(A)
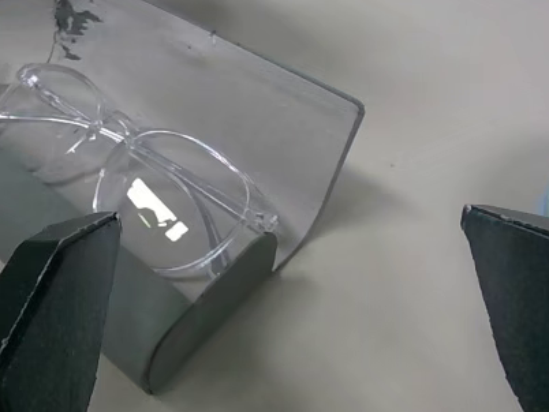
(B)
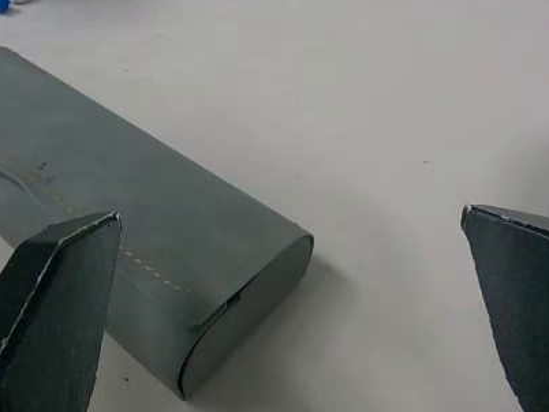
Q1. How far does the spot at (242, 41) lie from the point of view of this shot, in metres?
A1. 0.266 m.

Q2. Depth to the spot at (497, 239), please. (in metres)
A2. 0.095 m.

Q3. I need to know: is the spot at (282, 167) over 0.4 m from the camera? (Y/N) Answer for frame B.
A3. N.

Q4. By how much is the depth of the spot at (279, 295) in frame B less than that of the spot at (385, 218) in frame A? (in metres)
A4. 0.043 m.

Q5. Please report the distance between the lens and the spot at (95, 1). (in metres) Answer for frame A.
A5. 0.221 m.

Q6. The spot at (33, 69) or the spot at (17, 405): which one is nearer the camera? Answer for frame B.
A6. The spot at (17, 405).

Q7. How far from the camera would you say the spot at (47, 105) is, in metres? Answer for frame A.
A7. 0.212 m.

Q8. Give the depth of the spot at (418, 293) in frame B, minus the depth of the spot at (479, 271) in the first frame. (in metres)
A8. 0.072 m.

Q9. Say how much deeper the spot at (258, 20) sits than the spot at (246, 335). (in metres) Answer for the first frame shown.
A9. 0.129 m.

